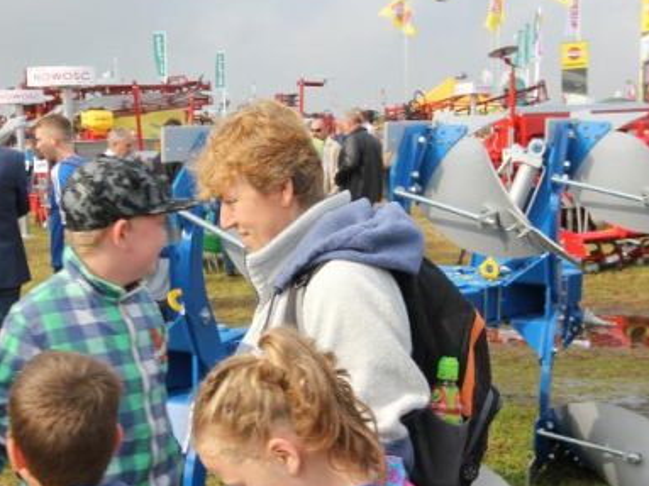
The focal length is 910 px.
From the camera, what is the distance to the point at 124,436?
76.7 inches

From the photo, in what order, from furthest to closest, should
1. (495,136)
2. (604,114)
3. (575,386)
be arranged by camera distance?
(604,114), (495,136), (575,386)

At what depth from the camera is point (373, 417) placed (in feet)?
5.35

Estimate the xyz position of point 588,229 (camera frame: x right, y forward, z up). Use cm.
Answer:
(322, 1175, 14)

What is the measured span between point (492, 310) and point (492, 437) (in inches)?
43.4

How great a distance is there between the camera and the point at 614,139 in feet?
15.2

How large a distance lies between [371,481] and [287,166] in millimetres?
724

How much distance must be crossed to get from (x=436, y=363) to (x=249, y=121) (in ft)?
2.10

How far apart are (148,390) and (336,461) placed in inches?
27.3

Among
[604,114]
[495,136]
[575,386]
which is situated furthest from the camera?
[604,114]

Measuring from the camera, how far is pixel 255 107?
2.04m

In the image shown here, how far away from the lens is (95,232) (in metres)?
1.98

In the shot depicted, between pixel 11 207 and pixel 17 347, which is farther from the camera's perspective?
pixel 11 207

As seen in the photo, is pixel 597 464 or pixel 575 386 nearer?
pixel 597 464

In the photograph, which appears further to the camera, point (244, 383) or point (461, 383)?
point (461, 383)

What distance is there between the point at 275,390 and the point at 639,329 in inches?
281

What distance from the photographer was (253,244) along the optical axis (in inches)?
79.4

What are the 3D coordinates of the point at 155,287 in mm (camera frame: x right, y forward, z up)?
(-702, 3740, -181)

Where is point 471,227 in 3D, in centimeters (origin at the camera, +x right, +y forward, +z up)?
(67, 432, 6)

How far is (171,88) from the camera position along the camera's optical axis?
2458 cm

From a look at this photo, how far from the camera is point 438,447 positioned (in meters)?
1.88

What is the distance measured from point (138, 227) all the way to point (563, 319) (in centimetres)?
301

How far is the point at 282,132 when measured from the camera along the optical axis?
1.95m
